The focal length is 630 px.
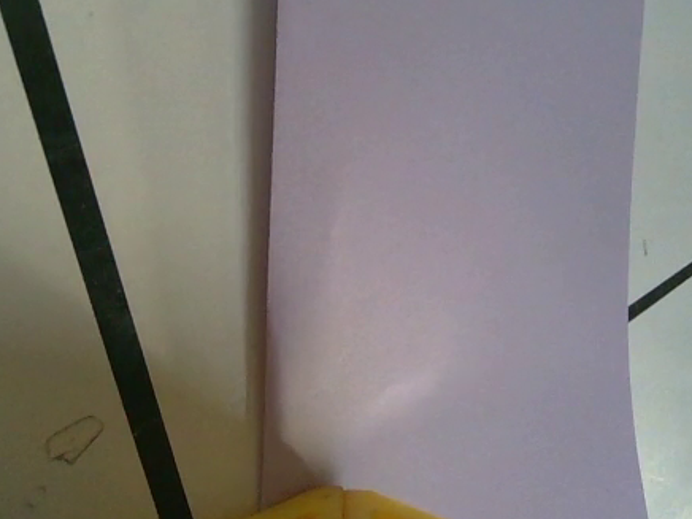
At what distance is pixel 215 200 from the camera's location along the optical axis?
78 millimetres

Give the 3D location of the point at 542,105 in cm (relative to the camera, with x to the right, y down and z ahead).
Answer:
(3.7, -2.9, 12.0)

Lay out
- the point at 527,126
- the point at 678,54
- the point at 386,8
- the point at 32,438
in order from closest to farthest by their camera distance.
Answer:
the point at 32,438
the point at 386,8
the point at 527,126
the point at 678,54

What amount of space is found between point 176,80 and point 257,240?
0.022m

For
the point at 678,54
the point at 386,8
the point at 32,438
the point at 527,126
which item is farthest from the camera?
the point at 678,54

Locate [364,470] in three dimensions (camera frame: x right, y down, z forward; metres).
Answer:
(0.003, 0.033, 0.097)

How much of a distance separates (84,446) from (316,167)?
0.046 m

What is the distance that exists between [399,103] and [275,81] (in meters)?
0.022

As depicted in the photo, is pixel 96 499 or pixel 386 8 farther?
pixel 386 8

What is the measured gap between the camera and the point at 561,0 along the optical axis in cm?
12.2

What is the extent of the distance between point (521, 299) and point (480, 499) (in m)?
0.039

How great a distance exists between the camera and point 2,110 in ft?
0.202

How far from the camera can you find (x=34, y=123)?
6.4 centimetres

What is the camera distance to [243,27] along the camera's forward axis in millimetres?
79

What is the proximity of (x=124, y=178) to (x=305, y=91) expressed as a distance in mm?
28

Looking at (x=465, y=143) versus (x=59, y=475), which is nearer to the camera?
(x=59, y=475)

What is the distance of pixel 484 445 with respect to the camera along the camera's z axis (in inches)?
4.60

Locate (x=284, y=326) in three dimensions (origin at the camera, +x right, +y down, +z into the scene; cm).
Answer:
(-0.8, 0.9, 8.6)

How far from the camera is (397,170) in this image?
9.7 cm

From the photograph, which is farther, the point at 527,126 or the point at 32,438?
the point at 527,126

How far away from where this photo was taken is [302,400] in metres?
0.088

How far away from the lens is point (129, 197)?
71mm

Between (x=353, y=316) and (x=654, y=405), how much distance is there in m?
0.109
